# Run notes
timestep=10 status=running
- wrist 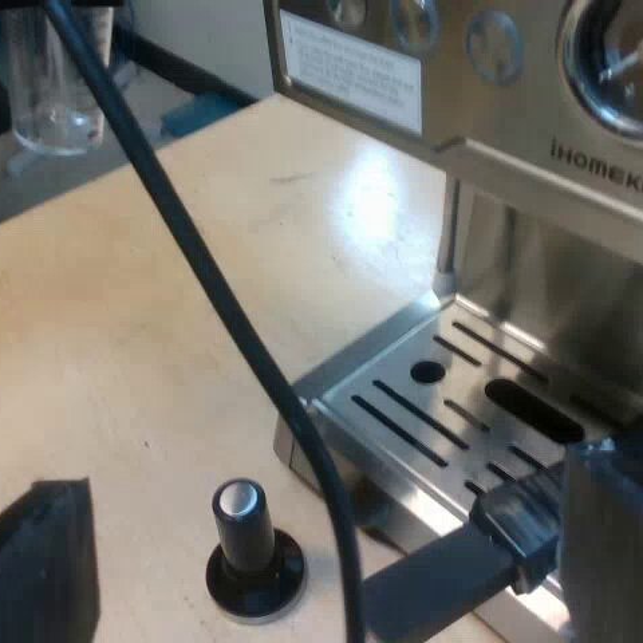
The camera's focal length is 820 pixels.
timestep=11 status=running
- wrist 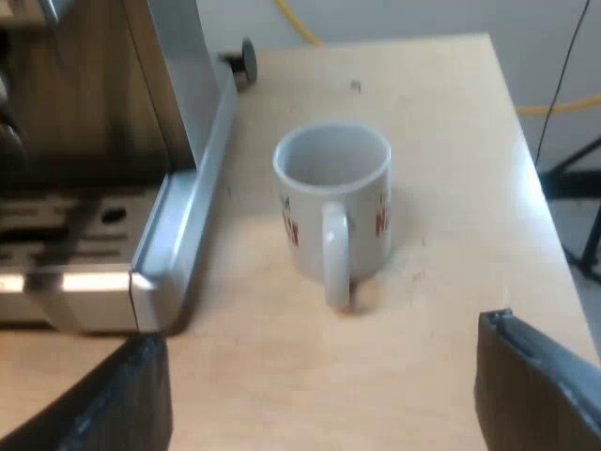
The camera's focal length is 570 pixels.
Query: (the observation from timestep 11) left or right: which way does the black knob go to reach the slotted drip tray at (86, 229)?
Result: left
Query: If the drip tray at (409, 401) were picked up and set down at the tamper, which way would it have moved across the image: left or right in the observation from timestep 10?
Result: left
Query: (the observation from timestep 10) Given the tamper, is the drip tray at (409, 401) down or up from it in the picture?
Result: up
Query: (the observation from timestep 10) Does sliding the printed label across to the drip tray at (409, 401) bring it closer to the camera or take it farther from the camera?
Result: farther
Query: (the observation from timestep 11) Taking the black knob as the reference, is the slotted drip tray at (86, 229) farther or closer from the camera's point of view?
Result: closer
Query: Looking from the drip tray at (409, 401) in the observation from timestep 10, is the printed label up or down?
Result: up
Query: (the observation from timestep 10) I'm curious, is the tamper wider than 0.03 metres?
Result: Yes
